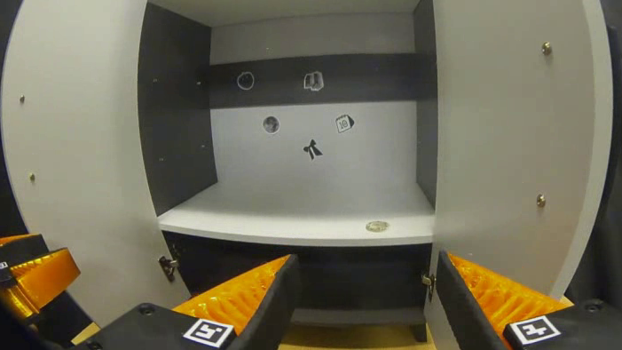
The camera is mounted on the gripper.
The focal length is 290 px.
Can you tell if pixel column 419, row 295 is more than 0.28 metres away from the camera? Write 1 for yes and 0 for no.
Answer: 1
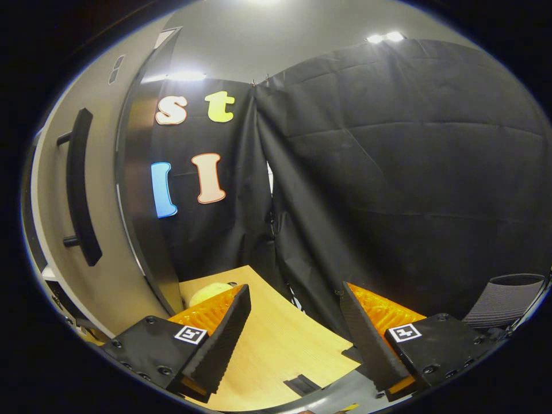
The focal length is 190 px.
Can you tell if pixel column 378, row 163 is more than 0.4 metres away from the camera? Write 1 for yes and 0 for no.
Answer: 1
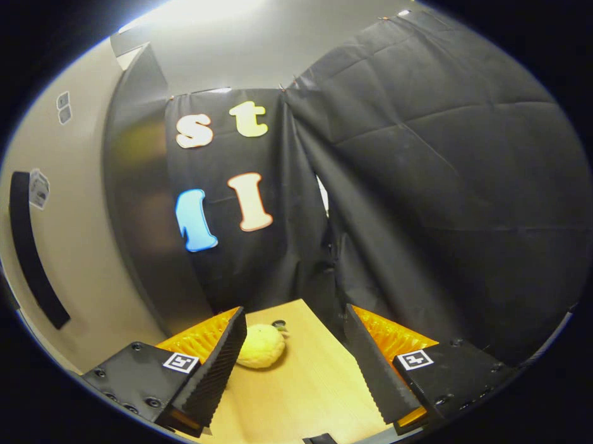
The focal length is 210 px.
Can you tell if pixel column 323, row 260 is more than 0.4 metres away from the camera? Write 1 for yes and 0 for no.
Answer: 1
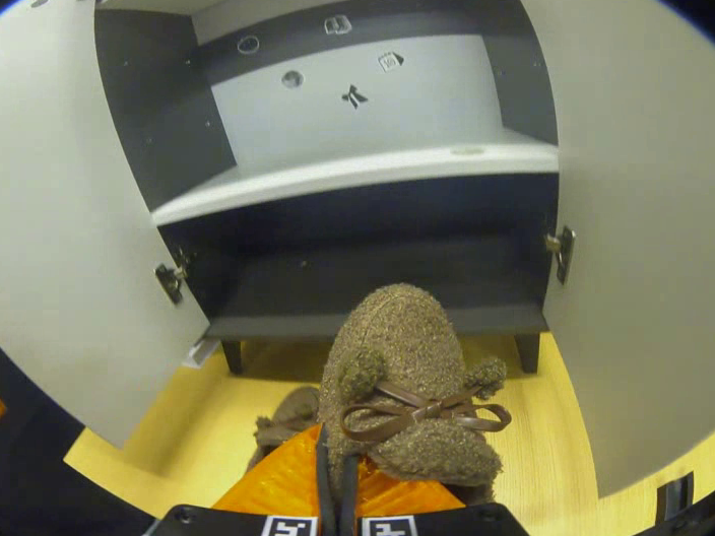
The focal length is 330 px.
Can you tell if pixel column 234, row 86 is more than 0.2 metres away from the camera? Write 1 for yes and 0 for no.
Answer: 1
